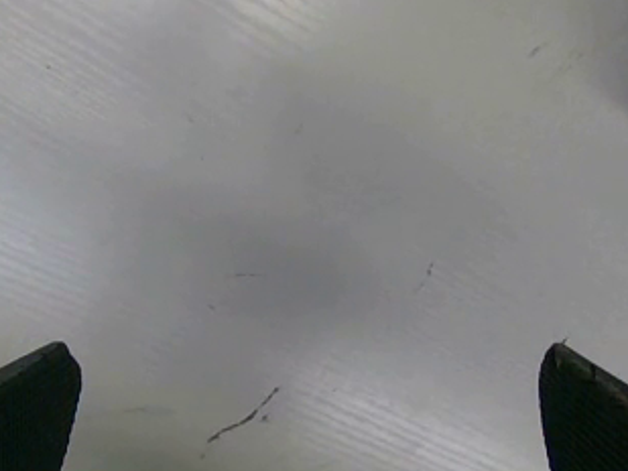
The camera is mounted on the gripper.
Q1. Give me the range from the camera to the surface at (578, 214). Answer in centimetres.
A1. roughly 34.8 cm

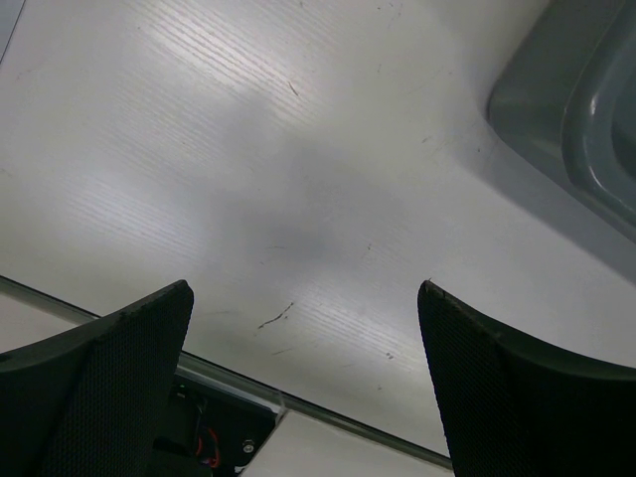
Q2. Give me the range from the camera to the surface at (433, 429). Answer in centimetres.
A2. roughly 43.0 cm

